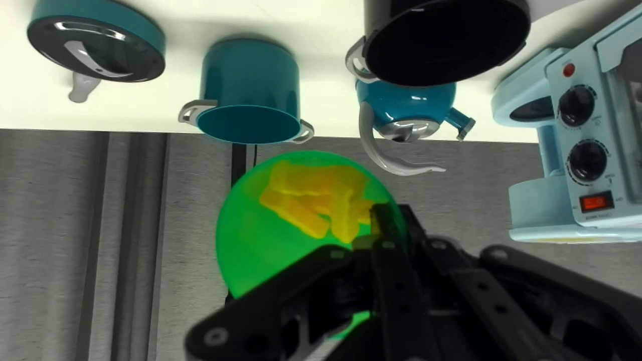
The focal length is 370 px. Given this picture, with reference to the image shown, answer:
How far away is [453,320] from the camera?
9.4 centimetres

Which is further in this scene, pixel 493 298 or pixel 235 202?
pixel 235 202

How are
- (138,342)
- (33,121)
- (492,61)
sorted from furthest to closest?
(138,342), (33,121), (492,61)

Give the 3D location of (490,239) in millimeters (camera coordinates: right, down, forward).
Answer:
(536, 185, 1168)

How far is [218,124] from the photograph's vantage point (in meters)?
0.417

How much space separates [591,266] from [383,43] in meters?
1.285

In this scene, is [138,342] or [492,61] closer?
[492,61]

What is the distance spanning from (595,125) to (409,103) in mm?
171

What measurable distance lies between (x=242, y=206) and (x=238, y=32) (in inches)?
9.64

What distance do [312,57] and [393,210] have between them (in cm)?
29.0

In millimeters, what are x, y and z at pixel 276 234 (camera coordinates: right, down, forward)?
(-22, 26, 174)

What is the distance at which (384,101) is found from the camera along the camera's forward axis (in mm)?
409

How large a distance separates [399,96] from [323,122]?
0.189 metres

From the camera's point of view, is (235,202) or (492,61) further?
(492,61)

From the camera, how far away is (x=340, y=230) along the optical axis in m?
0.170

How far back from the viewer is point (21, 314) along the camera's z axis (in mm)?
913

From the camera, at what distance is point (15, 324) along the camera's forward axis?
0.908 metres

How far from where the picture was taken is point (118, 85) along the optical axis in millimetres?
451

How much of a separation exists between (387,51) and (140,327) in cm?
97.6

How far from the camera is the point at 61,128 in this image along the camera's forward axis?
1.860 feet

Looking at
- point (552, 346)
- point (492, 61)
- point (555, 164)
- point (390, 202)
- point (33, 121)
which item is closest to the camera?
point (552, 346)

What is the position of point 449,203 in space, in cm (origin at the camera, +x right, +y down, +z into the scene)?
(40.7, 7.1, 117.3)

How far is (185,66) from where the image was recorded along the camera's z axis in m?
0.415
